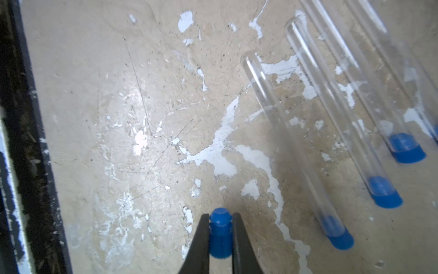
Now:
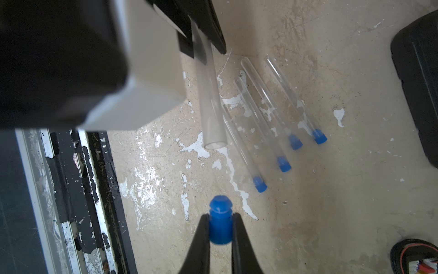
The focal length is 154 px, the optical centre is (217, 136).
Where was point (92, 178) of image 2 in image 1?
[12, 213]
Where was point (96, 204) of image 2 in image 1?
[19, 263]
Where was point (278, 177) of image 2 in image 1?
[367, 215]
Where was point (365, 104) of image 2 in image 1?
out of view
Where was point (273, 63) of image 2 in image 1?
out of view
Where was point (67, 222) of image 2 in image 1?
out of view
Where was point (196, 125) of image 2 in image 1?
[211, 114]
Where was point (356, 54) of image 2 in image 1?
out of view
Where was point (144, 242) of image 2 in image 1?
out of view
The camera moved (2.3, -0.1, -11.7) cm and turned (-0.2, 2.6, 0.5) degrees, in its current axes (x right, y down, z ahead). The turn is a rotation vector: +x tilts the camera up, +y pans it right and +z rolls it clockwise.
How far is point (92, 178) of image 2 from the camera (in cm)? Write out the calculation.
Match in image 1: (12, 213)
Lens distortion: small, but non-square pixels can throw off triangulation
Depth by eye ≈ 23.0 cm
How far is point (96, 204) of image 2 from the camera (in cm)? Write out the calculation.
Match in image 1: (19, 263)
Lens distortion: small, but non-square pixels can throw off triangulation
Depth by eye ≈ 23.0 cm
